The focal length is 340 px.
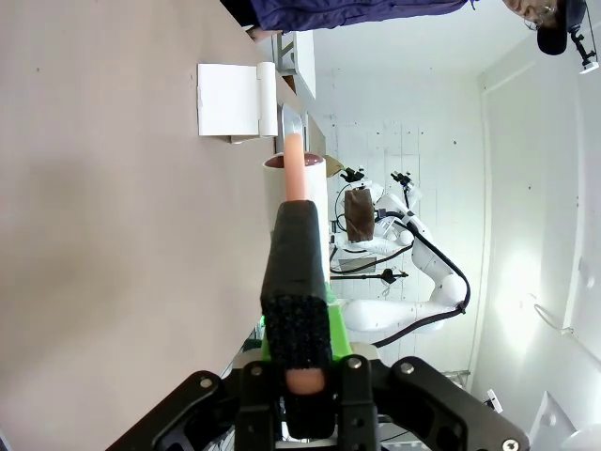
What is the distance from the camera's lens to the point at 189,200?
39.8cm

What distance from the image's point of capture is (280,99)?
90.4 centimetres

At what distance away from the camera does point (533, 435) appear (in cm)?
226.2

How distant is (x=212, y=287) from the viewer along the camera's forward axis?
1.518 ft

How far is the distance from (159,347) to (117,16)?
1.077 ft

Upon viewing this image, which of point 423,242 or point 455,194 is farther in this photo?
point 455,194

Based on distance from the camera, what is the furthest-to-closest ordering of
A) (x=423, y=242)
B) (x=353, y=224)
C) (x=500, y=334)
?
1. (x=500, y=334)
2. (x=423, y=242)
3. (x=353, y=224)

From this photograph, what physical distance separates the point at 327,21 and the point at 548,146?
265.5 centimetres

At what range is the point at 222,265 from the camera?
49.8 cm

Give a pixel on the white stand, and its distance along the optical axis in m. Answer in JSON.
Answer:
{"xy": [237, 99], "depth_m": 0.435}

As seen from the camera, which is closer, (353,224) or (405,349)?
(353,224)

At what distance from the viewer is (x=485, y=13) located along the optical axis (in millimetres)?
2237

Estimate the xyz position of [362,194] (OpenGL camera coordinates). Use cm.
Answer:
(16.2, 14.5, -98.6)

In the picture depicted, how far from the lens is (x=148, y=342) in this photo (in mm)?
300

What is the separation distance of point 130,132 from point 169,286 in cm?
16.7

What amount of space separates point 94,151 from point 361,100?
14.393 ft

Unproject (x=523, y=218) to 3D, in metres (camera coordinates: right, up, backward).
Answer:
(2.135, 0.242, -2.882)

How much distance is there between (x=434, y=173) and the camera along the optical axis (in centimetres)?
404.9
